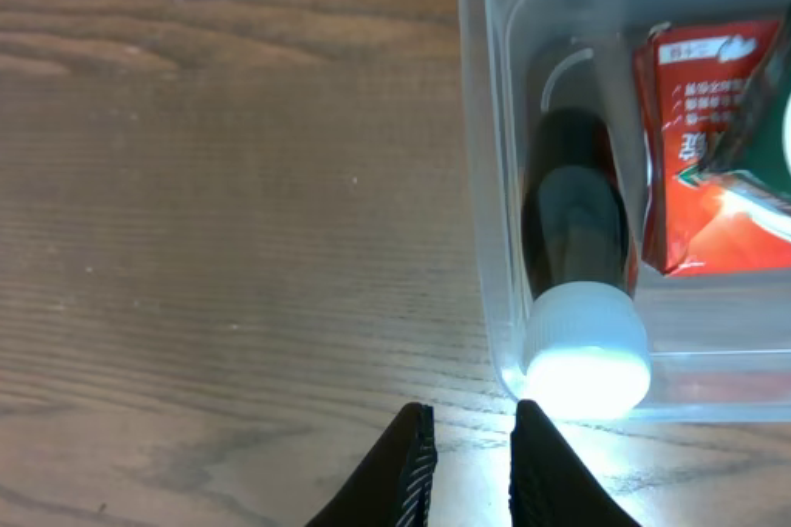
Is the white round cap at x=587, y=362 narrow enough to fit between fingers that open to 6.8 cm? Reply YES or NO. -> YES
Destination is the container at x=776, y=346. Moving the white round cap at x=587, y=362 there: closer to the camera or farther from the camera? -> farther
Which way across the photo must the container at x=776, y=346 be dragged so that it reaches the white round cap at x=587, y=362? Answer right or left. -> left
